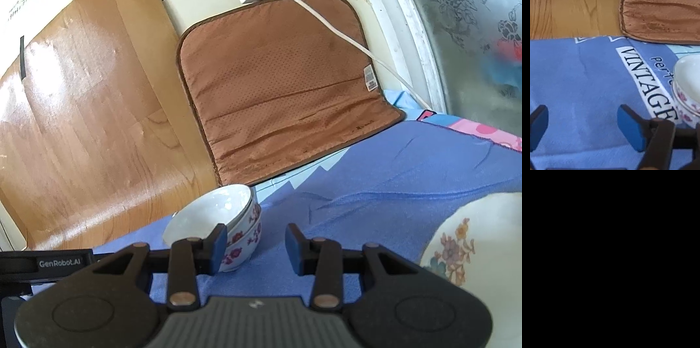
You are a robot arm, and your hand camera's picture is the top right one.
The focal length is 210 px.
the spot at (532, 18) vs the spot at (621, 164) depth delta - 18 centimetres
the spot at (670, 38) vs the spot at (617, 131) depth delta - 17 centimetres
the spot at (539, 42) vs the spot at (579, 162) depth delta - 15 centimetres
